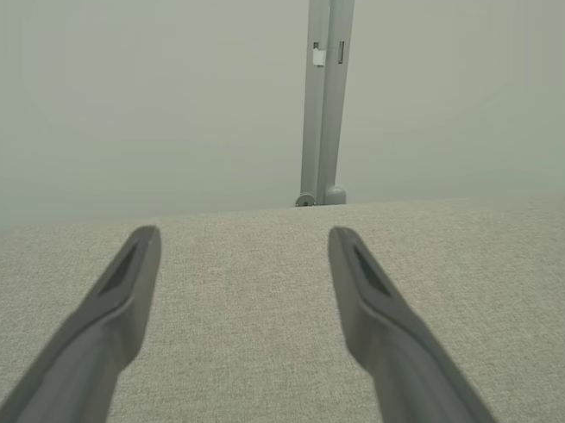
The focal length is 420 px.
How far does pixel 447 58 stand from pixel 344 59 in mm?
177

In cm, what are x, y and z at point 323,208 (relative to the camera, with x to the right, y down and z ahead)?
(4.4, -0.3, 48.0)

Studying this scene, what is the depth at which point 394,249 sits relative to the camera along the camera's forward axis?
388 millimetres

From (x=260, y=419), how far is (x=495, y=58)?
29.45 inches

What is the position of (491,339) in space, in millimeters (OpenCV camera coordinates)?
(137, 84, 292)

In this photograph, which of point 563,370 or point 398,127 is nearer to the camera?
point 563,370

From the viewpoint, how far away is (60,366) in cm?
6.2

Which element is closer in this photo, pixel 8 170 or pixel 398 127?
pixel 8 170

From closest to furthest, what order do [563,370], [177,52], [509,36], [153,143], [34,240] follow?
1. [563,370]
2. [34,240]
3. [177,52]
4. [153,143]
5. [509,36]

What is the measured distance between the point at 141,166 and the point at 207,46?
227 millimetres

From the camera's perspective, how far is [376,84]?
2.432 feet

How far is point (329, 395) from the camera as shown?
9.68 inches

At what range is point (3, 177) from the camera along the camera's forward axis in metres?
0.665

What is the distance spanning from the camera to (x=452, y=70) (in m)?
0.754

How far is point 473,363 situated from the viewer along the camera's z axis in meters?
0.273

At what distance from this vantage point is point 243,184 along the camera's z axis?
0.762m

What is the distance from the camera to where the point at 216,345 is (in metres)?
0.273

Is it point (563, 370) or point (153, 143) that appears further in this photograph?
point (153, 143)

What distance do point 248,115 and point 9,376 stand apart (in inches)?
21.54

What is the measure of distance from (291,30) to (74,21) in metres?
0.325

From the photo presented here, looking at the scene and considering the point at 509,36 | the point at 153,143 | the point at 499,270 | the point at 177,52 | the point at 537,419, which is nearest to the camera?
the point at 537,419

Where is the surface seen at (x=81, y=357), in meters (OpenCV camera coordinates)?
(-0.033, 0.024, 0.065)

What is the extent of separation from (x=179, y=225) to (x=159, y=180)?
0.328m
